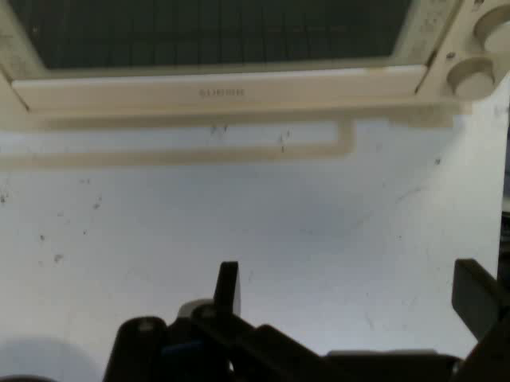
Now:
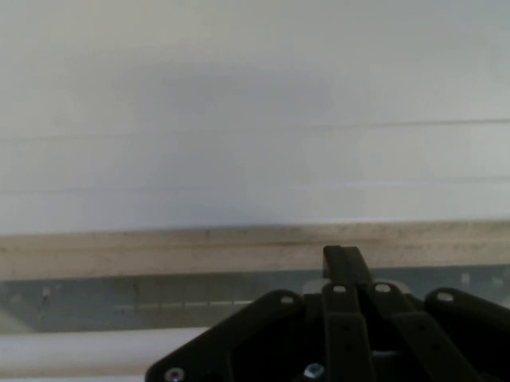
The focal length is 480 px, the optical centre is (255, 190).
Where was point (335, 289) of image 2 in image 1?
on the gripper
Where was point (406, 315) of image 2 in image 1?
on the gripper
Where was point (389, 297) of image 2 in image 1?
on the gripper
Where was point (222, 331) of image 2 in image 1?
on the gripper
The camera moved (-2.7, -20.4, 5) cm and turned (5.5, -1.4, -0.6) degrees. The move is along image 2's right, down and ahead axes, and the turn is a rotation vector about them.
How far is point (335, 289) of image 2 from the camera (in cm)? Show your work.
In image 1: it moves with the camera, so can't triangulate
Depth by eye ≈ 13.6 cm
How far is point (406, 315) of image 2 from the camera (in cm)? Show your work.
In image 1: it moves with the camera, so can't triangulate
Depth by eye ≈ 11.6 cm
